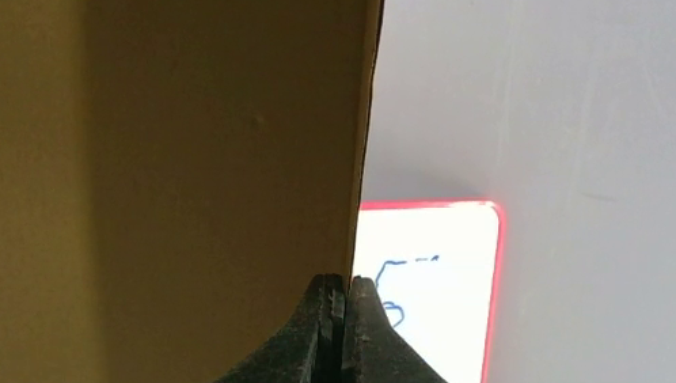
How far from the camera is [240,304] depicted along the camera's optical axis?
0.626 feet

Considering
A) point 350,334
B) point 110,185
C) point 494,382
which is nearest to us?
point 350,334

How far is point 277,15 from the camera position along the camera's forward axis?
17.9 cm

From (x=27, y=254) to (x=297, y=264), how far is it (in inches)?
3.86

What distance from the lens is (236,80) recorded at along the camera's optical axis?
185 mm

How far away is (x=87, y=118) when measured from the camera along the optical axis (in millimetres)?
198

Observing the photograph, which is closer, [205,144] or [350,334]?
[350,334]

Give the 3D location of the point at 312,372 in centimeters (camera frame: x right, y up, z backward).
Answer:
(-0.4, -2.7, -8.6)

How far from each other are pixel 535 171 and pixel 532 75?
0.267ft

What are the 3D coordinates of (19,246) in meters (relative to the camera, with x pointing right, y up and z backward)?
(-0.110, -0.019, -0.209)

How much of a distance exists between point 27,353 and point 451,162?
0.379 meters

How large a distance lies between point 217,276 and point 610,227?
0.403 meters

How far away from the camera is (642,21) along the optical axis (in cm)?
45.2

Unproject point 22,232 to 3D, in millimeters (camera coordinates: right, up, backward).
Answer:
(-109, -14, -208)

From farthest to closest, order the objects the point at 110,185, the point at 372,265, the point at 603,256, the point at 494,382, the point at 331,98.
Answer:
the point at 494,382, the point at 603,256, the point at 372,265, the point at 110,185, the point at 331,98

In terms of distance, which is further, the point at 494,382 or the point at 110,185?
the point at 494,382

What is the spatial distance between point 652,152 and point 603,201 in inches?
2.16

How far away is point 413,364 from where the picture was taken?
0.279ft

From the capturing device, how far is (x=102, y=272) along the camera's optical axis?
0.202 meters

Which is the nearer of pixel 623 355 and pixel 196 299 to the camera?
pixel 196 299

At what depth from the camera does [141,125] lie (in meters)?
0.195

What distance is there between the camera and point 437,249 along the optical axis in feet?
1.590

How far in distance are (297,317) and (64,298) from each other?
13.2 centimetres
